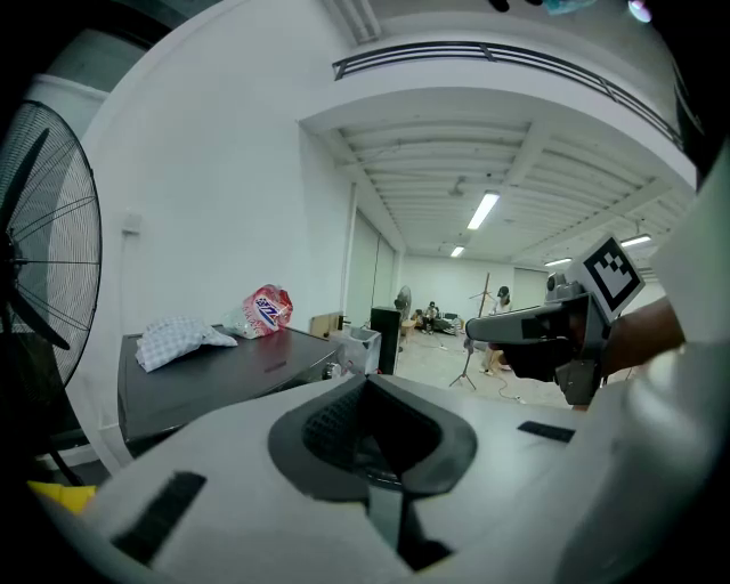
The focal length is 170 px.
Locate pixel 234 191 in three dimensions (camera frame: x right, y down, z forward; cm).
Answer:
(-76.2, -58.1, 78.2)

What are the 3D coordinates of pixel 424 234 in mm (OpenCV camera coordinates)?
(1655, -1531, 4447)

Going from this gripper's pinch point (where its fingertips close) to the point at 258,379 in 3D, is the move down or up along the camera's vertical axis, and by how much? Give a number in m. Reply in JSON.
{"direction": "down", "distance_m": 0.136}

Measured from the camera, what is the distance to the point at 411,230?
4.347 m

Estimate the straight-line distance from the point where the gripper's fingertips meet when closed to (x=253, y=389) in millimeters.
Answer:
308

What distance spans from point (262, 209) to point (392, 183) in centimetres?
207.3

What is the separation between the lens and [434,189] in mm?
2342

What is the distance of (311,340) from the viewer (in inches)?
23.45

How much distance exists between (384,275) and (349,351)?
326.8cm

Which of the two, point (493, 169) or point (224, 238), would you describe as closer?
point (224, 238)

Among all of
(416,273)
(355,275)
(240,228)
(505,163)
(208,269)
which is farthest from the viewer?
(416,273)

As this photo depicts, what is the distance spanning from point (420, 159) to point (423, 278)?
13.568ft

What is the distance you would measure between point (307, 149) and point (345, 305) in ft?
5.794

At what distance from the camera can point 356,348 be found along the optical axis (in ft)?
5.483

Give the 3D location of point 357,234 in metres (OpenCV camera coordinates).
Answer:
(-0.118, -0.953, 2.849)

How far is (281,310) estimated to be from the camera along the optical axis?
653 mm

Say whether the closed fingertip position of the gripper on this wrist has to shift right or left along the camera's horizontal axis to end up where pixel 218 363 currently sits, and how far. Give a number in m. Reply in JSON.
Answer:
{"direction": "left", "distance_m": 0.359}

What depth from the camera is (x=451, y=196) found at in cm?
242.3

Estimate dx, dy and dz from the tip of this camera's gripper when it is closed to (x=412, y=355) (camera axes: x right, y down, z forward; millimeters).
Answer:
(1002, 1328, 3320)

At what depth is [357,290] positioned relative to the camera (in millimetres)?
3064

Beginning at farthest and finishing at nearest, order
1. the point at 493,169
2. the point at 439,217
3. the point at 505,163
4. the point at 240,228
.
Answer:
the point at 439,217, the point at 493,169, the point at 505,163, the point at 240,228

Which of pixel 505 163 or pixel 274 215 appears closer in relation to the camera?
pixel 274 215

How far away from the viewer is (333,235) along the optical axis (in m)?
1.888

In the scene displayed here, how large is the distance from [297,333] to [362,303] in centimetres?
269.5

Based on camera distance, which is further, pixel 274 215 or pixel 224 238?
pixel 274 215

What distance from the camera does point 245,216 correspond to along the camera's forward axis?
35.05 inches

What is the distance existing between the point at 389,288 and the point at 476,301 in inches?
113.23
